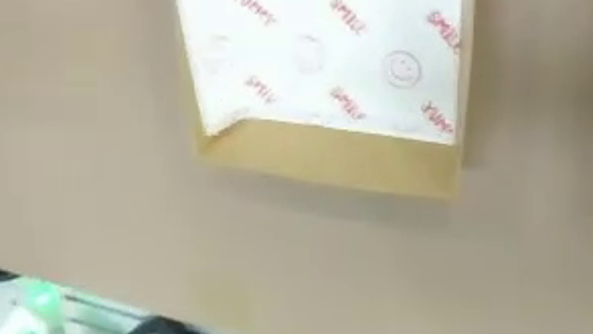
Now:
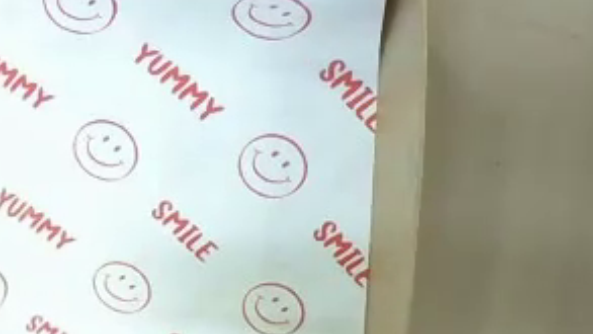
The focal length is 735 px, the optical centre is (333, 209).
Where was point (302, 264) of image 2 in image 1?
[420, 38]
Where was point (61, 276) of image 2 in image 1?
[269, 46]
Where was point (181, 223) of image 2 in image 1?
[347, 12]
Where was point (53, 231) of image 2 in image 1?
[266, 16]
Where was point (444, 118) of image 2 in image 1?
out of view
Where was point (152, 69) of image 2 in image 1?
out of view
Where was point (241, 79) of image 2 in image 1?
out of view
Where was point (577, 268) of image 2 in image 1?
out of view
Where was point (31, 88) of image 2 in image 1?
out of view
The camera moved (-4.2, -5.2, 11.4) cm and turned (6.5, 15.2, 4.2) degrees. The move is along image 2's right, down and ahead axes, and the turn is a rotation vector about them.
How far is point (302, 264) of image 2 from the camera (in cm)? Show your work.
Match in image 1: (420, 38)
Lens distortion: small
Without the rotation = (420, 38) rotated by (-6.5, -15.2, -4.2) degrees = (214, 125)
Parallax in y = 125 - 264 = -139 px
Pixels from centre = 125 - 209 = -84 px
Depth = (focal length * move down - pixels from centre * move ahead) / parallax = (735 * (-5.2) - (-84) * 11.4) / (-139) = (-3822 - (-957.6)) / (-139) = -2864.4 / (-139) = 20.6 cm
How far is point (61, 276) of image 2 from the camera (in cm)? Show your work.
Match in image 1: (269, 46)
Lens distortion: too large to triangulate
Depth by eye ~ 20.7 cm
